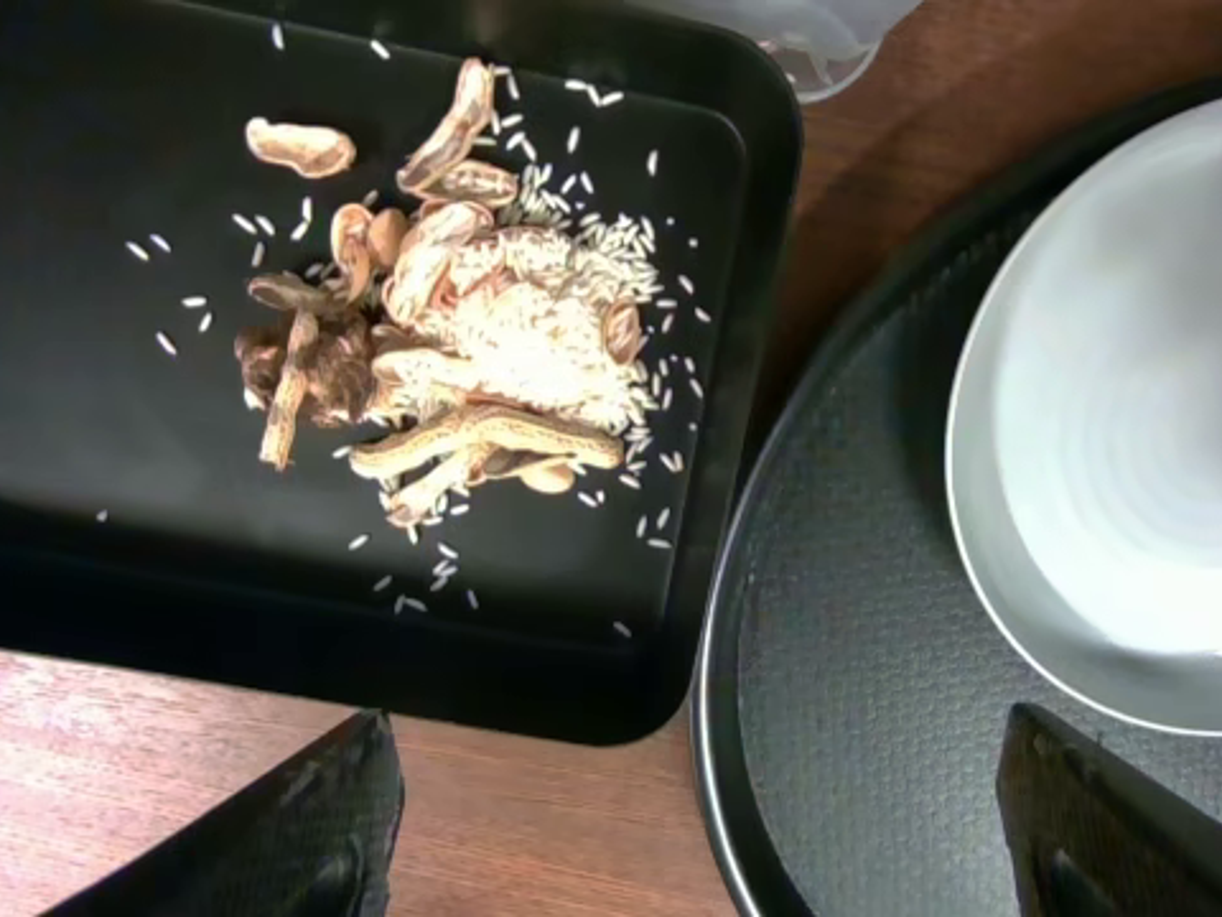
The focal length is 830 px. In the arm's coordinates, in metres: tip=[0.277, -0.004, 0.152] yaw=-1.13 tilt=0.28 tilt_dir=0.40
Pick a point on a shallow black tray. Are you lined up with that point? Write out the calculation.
Shallow black tray: pixel (44, 383)
Spot straight below the gripper: (696, 481)
Offset right in the picture ≈ -0.196 m
Offset up in the picture ≈ 0.028 m
Picture right, in the arm's axes = (cos(yaw), sin(yaw)) = (cos(-1.13), sin(-1.13)) = (0.427, -0.904)
Picture up, in the arm's axes = (-sin(yaw), cos(yaw)) = (0.904, 0.427)
Move = offset right · picture right + offset up · picture up = -0.196 · (0.427, -0.904) + 0.028 · (0.904, 0.427) = (-0.058, 0.189) m
Goal = tip + move = (0.277, -0.004) + (-0.058, 0.189) = (0.219, 0.185) m
Length of the move = √((-0.058)² + 0.189²) = 0.198 m
Lined up (within 0.02 m)? 0.198 ≥ 0.02, so no
